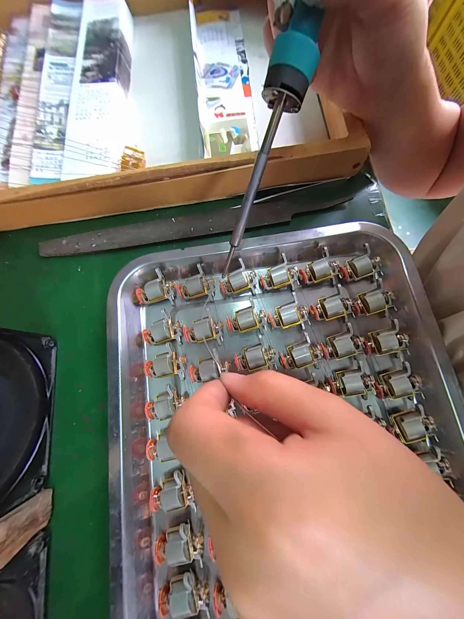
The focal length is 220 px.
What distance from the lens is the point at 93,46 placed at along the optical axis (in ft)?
0.809

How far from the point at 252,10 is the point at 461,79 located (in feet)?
4.825

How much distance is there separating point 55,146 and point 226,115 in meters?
0.178

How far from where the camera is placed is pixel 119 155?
0.217 m

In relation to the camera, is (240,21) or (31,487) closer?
(31,487)

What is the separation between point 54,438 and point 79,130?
0.942 ft

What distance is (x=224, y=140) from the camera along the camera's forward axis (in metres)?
0.234

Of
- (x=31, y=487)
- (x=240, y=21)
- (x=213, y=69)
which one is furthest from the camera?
(x=240, y=21)

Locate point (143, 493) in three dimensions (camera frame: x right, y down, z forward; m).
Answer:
(-0.069, 0.145, 0.171)

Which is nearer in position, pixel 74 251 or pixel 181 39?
pixel 74 251

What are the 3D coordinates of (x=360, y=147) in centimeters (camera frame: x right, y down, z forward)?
(11.1, -14.0, 18.8)

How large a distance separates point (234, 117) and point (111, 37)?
177 millimetres

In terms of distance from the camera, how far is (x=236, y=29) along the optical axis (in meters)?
0.277

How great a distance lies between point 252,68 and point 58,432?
1.408ft

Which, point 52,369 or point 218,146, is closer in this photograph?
point 52,369

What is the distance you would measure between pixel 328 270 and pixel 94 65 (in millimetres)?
338

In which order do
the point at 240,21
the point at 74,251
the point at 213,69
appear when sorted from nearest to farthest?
the point at 74,251
the point at 213,69
the point at 240,21

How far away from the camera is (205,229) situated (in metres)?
0.211

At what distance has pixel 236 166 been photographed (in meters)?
0.189

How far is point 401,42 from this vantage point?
0.129 m

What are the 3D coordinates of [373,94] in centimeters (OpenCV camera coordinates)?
(10.5, -16.0, 16.2)

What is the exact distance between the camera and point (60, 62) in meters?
0.240

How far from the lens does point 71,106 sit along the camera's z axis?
225 millimetres
